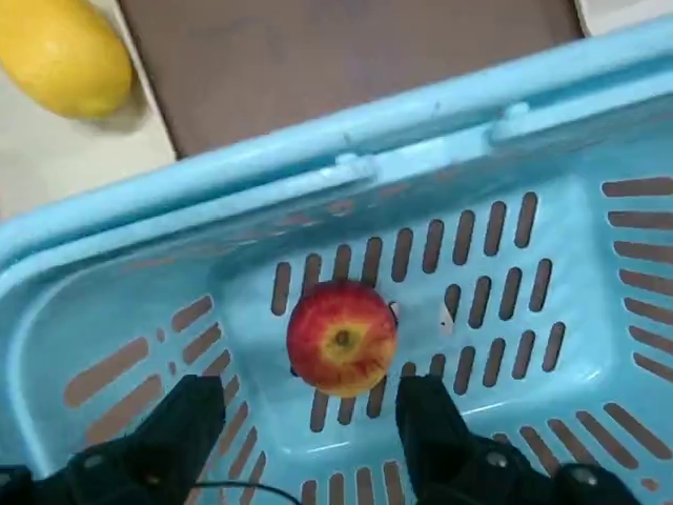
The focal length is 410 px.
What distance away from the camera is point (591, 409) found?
0.890 feet

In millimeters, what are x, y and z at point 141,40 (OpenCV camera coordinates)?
(-130, -142, 264)

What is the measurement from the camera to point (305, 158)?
100 mm

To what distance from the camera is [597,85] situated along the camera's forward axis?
0.328ft

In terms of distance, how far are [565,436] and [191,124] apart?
317mm

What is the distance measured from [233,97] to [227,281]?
0.407ft

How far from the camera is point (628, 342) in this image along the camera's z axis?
269 mm

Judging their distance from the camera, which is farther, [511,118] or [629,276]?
[629,276]

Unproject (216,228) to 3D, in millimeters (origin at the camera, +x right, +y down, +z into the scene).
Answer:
(-35, -8, 115)

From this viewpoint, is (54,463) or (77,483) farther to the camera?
(54,463)

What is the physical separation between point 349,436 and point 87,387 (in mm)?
200

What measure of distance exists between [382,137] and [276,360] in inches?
8.84

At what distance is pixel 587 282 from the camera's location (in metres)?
0.279

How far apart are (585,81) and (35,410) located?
18.4cm

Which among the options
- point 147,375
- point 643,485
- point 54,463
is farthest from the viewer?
point 643,485

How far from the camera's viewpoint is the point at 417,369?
29.1 cm

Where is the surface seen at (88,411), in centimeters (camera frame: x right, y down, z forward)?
(-9.3, 5.7, 14.9)

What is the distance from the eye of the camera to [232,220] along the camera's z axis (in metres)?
0.111

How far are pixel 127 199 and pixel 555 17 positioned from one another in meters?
0.284

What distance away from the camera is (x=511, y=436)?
271mm

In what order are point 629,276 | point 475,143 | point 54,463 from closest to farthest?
point 475,143 < point 54,463 < point 629,276

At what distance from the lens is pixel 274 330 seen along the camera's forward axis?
0.289m
